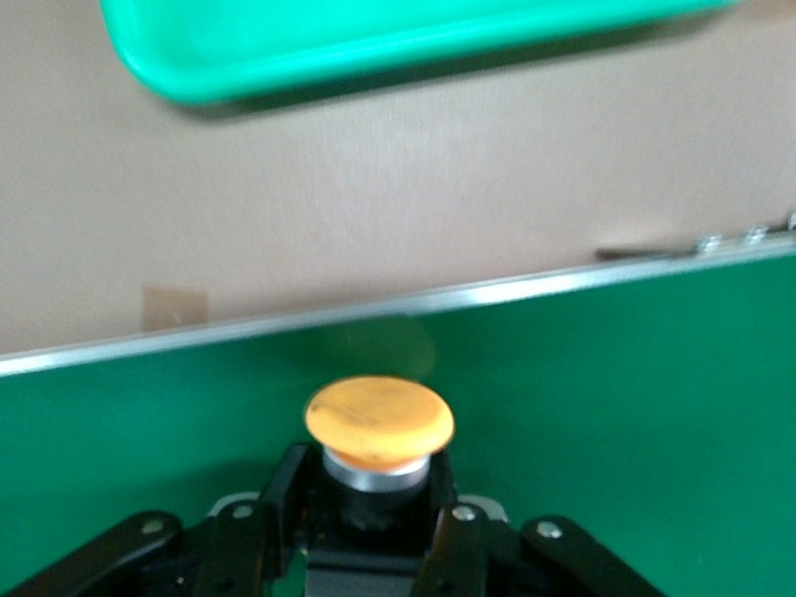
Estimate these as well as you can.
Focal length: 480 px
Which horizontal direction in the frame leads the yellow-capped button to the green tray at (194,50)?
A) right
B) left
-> B
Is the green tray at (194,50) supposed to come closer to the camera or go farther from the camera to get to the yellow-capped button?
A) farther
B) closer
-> B
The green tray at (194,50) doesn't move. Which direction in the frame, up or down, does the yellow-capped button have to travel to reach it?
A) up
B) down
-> A
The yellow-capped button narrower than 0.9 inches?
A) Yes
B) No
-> B
